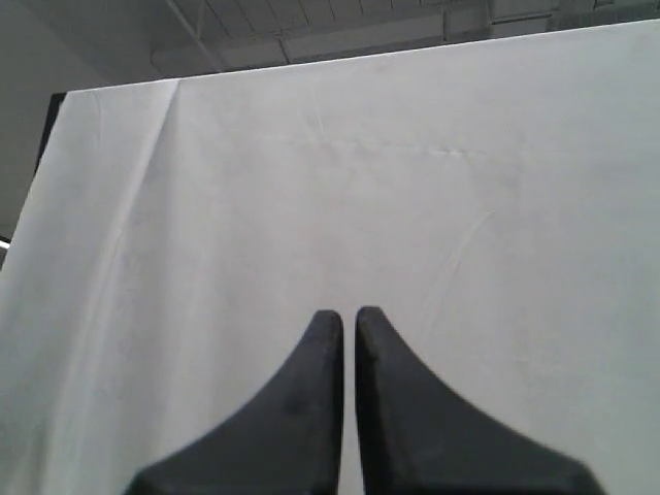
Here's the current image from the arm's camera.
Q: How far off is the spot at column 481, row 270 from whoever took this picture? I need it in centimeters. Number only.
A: 36.6
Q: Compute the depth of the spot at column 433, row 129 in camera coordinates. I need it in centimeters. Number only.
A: 41.6
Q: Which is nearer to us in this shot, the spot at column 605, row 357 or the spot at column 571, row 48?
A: spot at column 605, row 357
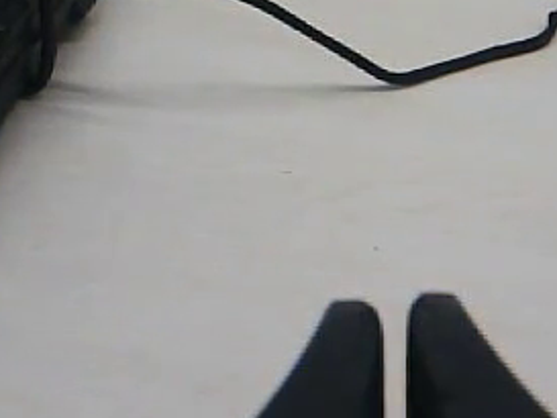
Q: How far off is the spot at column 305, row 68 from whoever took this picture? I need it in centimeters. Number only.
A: 52.0
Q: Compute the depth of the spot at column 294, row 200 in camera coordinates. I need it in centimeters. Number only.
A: 43.1
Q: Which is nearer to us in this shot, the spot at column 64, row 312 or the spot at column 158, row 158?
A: spot at column 64, row 312
